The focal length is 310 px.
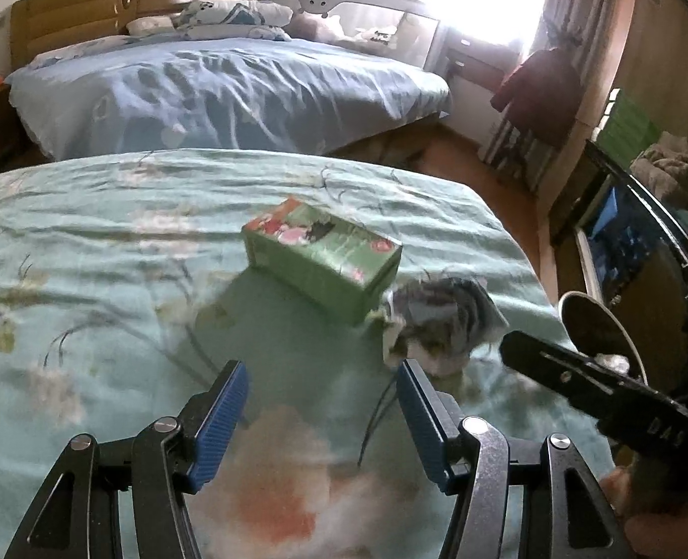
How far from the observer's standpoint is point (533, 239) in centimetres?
147.7

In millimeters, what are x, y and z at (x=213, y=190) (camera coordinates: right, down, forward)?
(-112, -78, 244)

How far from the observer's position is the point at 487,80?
6.325 feet

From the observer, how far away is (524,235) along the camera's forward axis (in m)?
1.473

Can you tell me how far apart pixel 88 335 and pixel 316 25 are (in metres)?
2.336

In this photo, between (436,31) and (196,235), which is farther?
(436,31)

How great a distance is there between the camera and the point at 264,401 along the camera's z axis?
0.140 metres

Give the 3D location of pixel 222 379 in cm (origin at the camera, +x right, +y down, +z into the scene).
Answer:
(-4.2, 3.5, 9.8)

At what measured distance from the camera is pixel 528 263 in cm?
28.6

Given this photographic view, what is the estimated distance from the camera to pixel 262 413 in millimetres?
136

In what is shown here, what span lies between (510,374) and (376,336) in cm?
9.8

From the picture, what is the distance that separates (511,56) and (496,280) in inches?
100.85

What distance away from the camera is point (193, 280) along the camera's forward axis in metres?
0.178

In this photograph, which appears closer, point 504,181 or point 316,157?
point 316,157

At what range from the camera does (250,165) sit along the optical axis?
0.283 metres

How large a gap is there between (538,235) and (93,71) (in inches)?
78.12

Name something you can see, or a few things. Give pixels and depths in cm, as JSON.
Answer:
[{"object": "pale green floral bedspread", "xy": [82, 267], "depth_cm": 15.7}, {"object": "green printed cardboard box", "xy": [324, 262], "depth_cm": 16.3}]

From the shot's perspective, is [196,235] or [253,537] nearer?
[253,537]
